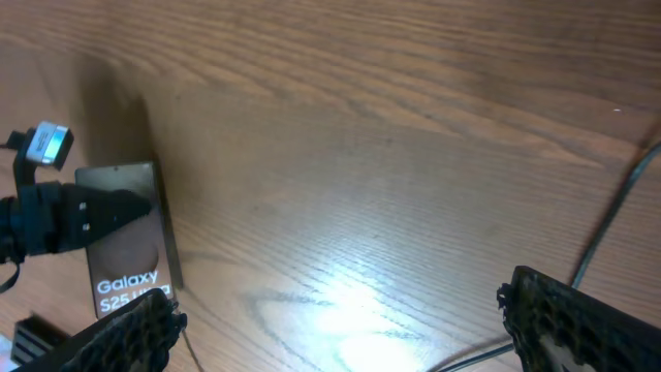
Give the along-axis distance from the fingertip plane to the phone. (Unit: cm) 22.6 centimetres
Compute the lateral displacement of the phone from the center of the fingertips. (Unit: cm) 21.7 centimetres left
